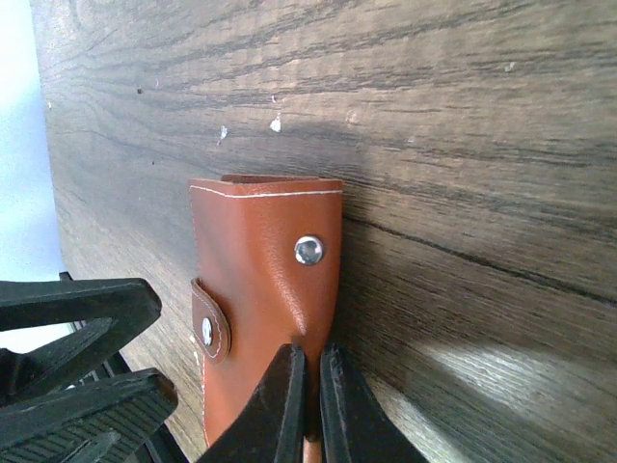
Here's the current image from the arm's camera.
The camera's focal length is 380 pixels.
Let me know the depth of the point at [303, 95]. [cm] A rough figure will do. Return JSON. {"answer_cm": 11}
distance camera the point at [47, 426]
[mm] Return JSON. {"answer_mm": 78}
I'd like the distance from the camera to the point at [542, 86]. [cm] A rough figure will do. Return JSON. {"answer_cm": 6}
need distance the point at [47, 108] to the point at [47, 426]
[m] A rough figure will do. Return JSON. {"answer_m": 0.47}
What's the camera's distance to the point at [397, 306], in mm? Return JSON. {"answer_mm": 91}
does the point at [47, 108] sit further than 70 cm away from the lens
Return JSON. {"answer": false}
